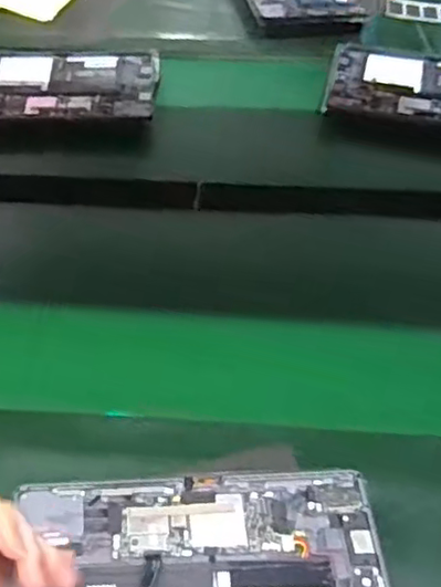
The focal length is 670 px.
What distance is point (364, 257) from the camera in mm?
931

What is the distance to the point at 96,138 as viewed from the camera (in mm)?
964

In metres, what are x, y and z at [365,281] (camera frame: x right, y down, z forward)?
(0.185, -0.011, 0.932)

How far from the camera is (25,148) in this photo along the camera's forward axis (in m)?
0.938

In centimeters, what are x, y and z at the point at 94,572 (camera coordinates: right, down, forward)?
(-8.6, 19.2, 43.7)

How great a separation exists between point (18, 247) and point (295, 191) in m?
0.499

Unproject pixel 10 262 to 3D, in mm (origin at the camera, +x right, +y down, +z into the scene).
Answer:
(-377, -55, 1185)

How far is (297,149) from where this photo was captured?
98.4cm

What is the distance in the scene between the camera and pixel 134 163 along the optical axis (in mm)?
988

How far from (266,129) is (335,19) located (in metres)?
0.259

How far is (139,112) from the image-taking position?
0.895m

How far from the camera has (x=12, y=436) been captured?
0.594 meters

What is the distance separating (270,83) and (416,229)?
0.914 feet

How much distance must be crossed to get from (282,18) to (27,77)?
394 millimetres

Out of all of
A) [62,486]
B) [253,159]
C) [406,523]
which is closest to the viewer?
[62,486]

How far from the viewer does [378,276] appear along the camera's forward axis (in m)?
0.923

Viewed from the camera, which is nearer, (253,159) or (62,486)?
(62,486)

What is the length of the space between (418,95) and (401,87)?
0.026 metres

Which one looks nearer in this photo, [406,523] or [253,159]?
[406,523]

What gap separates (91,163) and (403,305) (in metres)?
0.468

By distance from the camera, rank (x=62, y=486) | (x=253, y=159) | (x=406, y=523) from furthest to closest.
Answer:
(x=253, y=159) → (x=406, y=523) → (x=62, y=486)

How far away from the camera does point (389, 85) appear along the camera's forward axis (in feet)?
3.240
